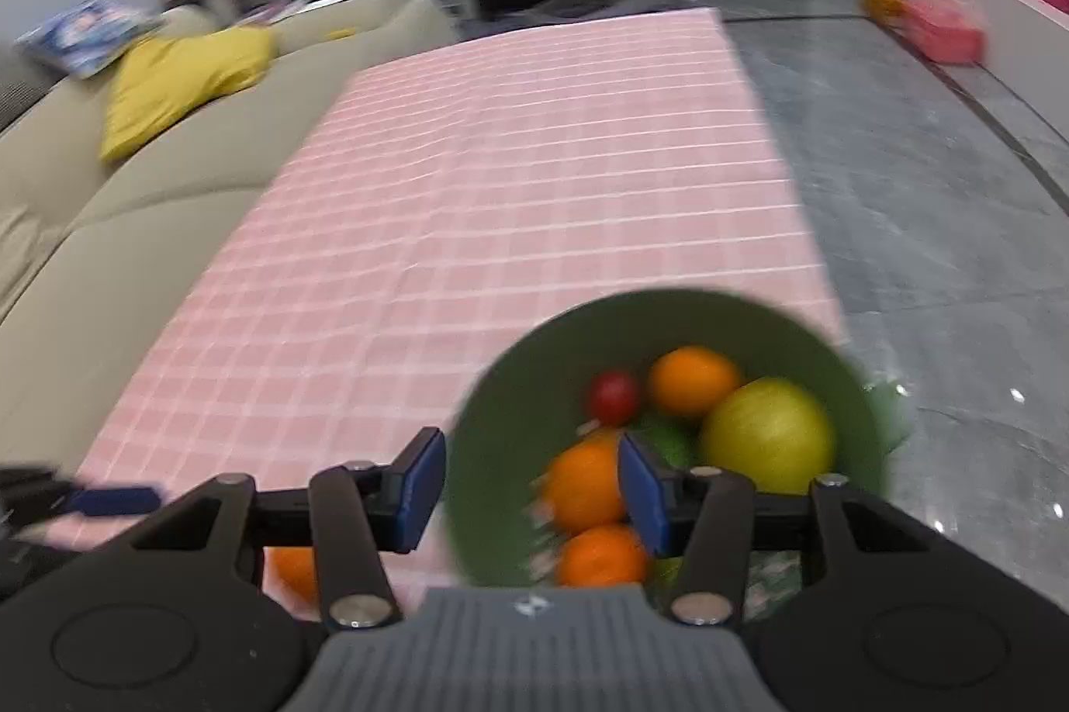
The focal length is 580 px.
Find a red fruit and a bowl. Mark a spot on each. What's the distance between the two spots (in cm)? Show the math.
Red fruit: at (612, 400), depth: about 30.4 cm
Bowl: at (522, 411), depth: about 30.1 cm
Difference across the image: about 4.8 cm
Depth difference = 30.4 - 30.1 = 0.3 cm
Straight-line distance = sqrt(difference across the image^2 + depth difference^2) = sqrt(4.8^2 + 0.3^2) = 4.8 cm
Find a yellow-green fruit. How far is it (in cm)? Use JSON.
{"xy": [767, 432], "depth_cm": 23.4}
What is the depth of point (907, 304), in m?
0.84
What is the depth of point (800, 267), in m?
0.40
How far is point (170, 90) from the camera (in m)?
1.09
